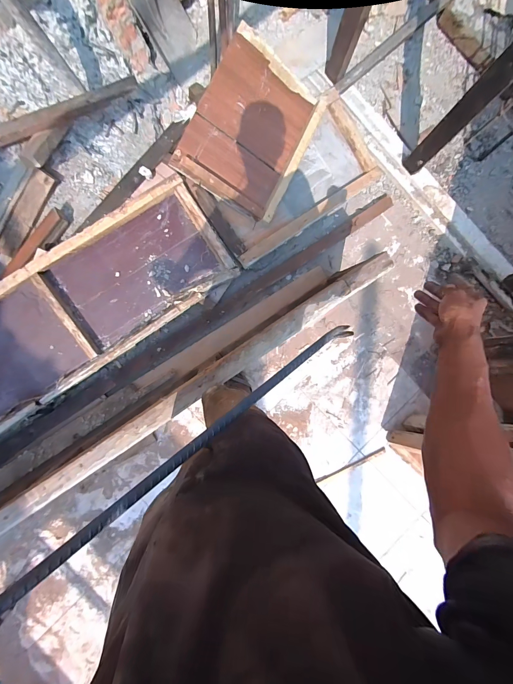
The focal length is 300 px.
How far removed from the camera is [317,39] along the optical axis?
3.962 feet

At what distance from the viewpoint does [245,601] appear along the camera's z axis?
0.721ft

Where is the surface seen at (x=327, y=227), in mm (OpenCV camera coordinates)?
(303, -487, 1280)

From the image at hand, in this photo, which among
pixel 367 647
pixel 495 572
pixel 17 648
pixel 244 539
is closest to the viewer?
pixel 367 647

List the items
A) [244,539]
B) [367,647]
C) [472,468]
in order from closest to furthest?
[367,647], [244,539], [472,468]

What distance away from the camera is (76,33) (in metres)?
0.99

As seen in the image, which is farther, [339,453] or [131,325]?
[339,453]

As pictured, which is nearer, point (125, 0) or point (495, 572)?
point (495, 572)

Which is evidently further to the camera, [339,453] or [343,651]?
[339,453]

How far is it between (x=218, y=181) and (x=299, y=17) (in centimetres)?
85.4

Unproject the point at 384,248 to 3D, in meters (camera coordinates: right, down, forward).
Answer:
(0.542, -0.398, 1.281)

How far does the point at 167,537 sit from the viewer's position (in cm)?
34.2

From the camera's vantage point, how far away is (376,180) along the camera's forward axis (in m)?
1.25

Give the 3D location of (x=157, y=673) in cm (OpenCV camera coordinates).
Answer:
(-6.7, 22.3, 20.3)

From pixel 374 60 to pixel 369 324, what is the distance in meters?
1.05

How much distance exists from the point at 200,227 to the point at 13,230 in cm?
68.5

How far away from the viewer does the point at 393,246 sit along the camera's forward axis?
128.1 centimetres

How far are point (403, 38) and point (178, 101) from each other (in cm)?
90.7

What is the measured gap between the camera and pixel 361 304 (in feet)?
4.28

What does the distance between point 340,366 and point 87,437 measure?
1055 mm

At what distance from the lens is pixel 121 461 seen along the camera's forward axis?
1.24 m

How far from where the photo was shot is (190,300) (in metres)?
1.10

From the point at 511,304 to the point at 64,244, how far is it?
68.56 inches
